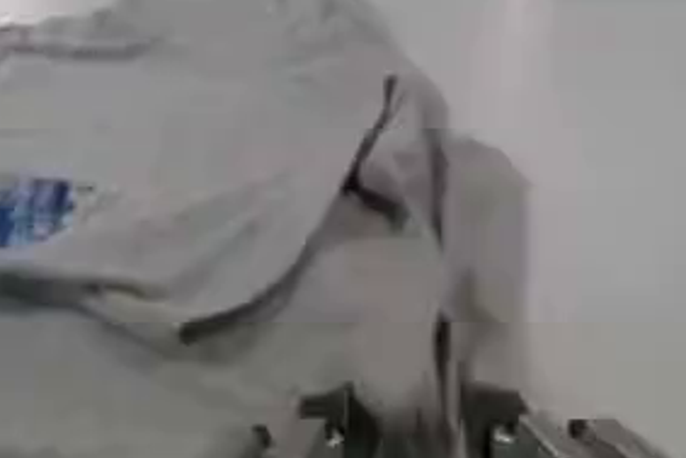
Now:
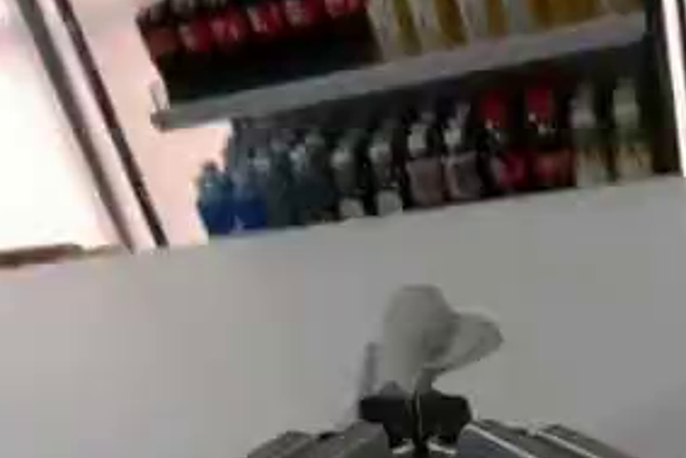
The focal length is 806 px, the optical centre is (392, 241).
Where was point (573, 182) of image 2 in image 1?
hidden
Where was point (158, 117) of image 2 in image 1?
out of view
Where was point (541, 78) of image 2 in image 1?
out of view
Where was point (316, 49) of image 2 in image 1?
out of view
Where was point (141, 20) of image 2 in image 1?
out of view
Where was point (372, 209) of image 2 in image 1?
hidden
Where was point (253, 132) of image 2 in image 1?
out of view
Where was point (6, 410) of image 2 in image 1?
out of view
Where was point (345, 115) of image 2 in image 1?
out of view
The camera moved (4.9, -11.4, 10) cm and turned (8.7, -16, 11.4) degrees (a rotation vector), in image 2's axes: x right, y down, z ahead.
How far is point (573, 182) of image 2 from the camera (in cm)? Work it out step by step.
In image 1: hidden, so can't triangulate
Estimated depth ≈ 136.0 cm
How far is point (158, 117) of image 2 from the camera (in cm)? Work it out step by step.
In image 1: out of view, so can't triangulate
Estimated depth ≈ 151.1 cm
